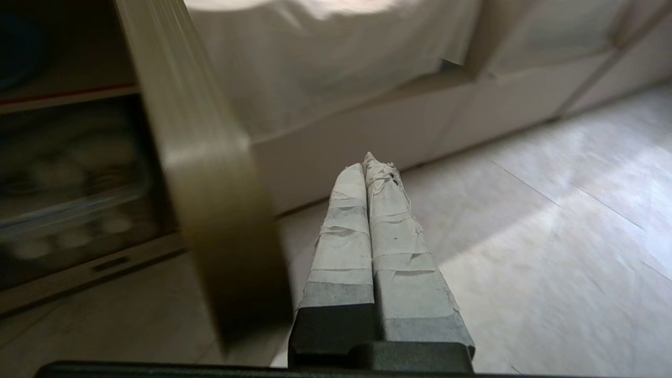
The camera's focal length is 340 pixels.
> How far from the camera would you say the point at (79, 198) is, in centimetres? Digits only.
63.7
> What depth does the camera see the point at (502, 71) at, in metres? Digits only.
0.943
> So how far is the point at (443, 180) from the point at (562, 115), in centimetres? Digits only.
82.9
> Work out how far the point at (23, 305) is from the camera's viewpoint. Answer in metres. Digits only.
0.767
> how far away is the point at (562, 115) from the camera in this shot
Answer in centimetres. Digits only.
157.5
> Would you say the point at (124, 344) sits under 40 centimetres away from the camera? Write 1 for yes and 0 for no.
0
